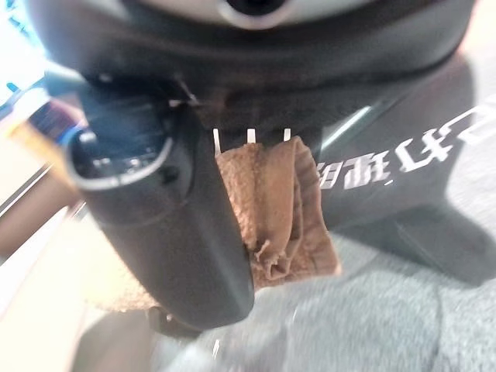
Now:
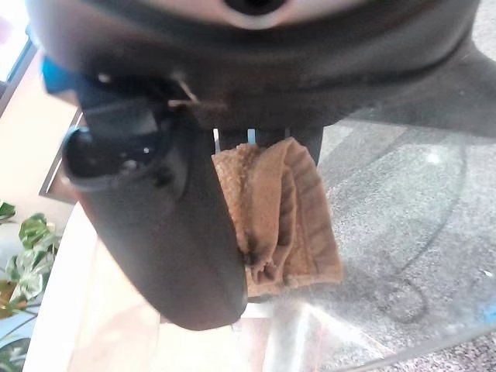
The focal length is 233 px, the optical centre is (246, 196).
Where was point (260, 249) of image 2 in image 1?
moved
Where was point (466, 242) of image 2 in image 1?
out of view
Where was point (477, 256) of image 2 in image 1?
out of view
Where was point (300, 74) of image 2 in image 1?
on the gripper
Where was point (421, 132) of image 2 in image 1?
[393, 259]
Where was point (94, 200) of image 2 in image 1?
on the gripper
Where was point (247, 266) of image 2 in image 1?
moved
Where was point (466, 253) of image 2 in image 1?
out of view
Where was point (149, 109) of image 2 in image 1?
on the gripper
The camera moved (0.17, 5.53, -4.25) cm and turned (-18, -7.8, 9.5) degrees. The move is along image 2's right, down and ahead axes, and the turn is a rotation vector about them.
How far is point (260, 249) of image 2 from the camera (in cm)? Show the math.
Same point in image 1: it moved, so can't triangulate
Depth ≈ 8.6 cm
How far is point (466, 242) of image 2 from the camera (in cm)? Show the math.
Same point in image 1: out of view, so can't triangulate
Depth ≈ 34.5 cm
